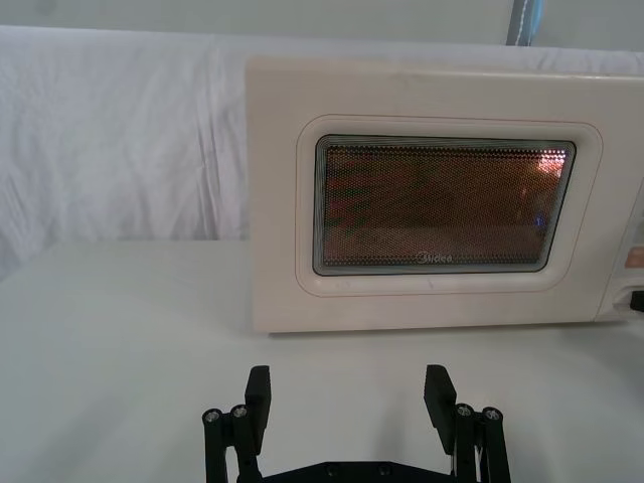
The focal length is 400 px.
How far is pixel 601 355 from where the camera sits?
1.257ft

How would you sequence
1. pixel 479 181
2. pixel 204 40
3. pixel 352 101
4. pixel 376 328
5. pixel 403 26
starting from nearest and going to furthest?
pixel 352 101 < pixel 479 181 < pixel 376 328 < pixel 204 40 < pixel 403 26

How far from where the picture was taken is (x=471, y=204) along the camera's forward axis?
35.4 centimetres

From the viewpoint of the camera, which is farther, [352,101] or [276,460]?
[352,101]

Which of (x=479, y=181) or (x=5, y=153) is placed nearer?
(x=479, y=181)

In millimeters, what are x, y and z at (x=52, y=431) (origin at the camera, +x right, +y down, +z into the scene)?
(-200, 139, 290)

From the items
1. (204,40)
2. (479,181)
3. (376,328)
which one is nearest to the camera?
(479,181)

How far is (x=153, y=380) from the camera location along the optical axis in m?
0.340

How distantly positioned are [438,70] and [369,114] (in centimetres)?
6.1

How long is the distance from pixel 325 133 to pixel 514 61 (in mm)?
508

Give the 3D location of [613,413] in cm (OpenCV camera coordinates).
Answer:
(23.2, 13.8, 31.8)

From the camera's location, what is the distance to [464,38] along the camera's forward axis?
2.847 ft

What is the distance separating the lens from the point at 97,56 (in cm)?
58.6

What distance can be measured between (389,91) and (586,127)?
0.174 m

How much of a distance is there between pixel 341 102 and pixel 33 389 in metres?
0.342

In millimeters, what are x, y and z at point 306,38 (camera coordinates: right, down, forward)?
(-29, -319, 621)

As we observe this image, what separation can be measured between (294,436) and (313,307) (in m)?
0.114

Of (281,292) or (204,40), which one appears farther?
(204,40)

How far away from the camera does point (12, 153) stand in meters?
0.621

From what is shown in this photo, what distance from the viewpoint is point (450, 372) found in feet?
1.152

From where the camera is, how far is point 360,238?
35.4cm

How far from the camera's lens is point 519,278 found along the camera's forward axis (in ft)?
1.275

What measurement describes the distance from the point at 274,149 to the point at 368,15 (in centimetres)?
68.2
